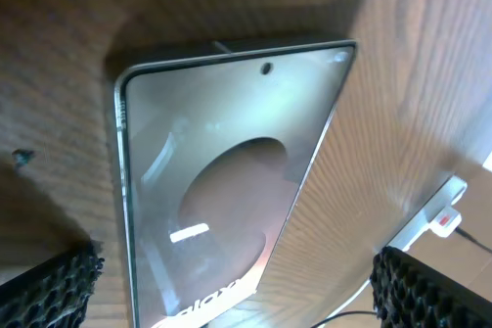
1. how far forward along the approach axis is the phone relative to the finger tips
0.8 cm
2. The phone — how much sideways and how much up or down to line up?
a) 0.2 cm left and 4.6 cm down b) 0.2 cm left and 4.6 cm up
b
